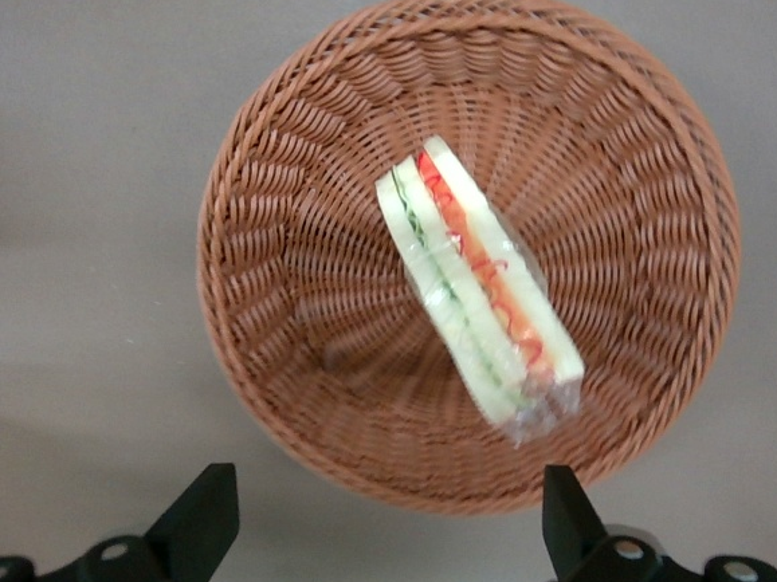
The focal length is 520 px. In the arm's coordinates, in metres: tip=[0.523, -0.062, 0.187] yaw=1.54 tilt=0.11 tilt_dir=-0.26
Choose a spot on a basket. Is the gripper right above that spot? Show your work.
Basket: at (583, 138)
Where the gripper would land: (418, 315)
Offset right in the image ≈ 0.095 m
Offset up in the image ≈ 0.105 m
Image right, in the arm's axes = (cos(yaw), sin(yaw)) = (cos(1.54), sin(1.54)) = (0.031, 1.000)
Image up, in the arm's axes = (-sin(yaw), cos(yaw)) = (-1.000, 0.031)
Move = offset right × image right + offset up × image up = 0.095 × (0.031, 1.000) + 0.105 × (-1.000, 0.031) = (-0.102, 0.098) m
Goal = tip + move = (0.523, -0.062) + (-0.102, 0.098) = (0.421, 0.036) m
Distance to move = √((-0.102)² + 0.098²) = 0.141 m
Lined up (within 0.02 m)? 0.141 ≥ 0.02, so no
